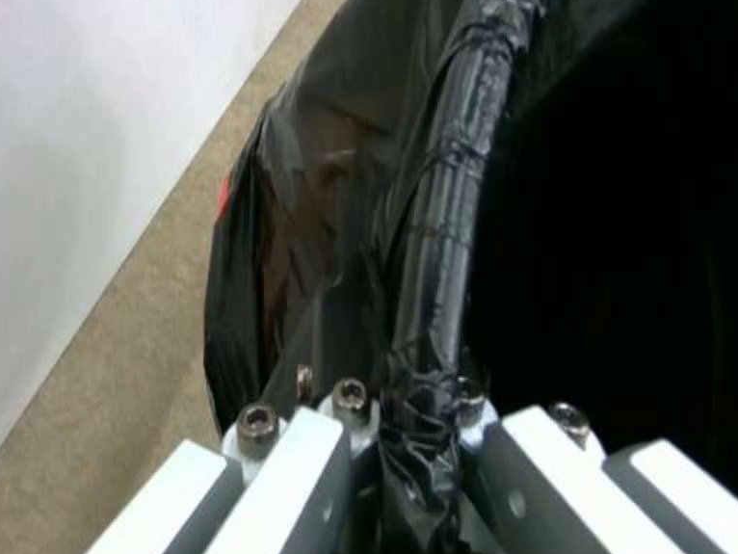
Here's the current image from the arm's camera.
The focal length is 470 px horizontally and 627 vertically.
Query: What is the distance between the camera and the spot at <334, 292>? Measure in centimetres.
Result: roughly 12.0 centimetres
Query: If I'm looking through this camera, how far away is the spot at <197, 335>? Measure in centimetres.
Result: roughly 50.8 centimetres
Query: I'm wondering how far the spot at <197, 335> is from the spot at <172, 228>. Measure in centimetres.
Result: roughly 12.1 centimetres
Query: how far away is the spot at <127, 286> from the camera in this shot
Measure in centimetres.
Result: roughly 51.1 centimetres
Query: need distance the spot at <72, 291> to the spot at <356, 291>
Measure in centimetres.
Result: roughly 43.0 centimetres
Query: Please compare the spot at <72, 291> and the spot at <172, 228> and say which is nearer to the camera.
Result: the spot at <72, 291>
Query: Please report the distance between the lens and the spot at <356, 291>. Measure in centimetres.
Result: roughly 11.8 centimetres
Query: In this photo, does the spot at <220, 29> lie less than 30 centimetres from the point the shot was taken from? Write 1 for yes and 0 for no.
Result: 0
